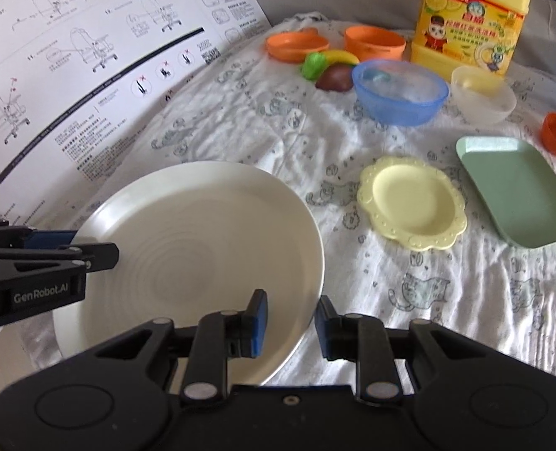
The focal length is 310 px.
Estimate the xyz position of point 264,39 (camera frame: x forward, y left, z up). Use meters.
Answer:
(0.443, 0.025, 0.304)

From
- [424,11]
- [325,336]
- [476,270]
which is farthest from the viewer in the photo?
[424,11]

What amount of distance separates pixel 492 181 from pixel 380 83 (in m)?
0.168

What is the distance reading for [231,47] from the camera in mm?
499

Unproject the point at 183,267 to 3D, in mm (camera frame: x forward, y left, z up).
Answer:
(188, 60, -27)

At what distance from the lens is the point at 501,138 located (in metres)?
0.280

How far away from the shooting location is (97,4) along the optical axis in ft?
1.033

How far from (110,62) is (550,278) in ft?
1.864

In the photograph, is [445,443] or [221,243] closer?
[445,443]

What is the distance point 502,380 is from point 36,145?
1.425 ft

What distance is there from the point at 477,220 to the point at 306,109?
21.3 cm

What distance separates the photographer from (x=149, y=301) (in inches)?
6.97

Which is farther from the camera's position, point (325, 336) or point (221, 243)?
point (221, 243)

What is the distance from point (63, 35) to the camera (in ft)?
0.948

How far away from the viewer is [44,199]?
291 millimetres

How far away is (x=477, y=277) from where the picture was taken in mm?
201

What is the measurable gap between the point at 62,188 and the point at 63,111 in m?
0.099

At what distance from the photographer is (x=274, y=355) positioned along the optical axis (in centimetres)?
14.0

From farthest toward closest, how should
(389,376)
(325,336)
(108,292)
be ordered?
(108,292)
(325,336)
(389,376)

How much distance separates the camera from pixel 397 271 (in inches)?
8.27

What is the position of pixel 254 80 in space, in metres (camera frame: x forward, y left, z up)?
(0.373, 0.032, 0.189)

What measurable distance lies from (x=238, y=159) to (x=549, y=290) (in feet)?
1.029

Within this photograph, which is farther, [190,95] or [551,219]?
[190,95]
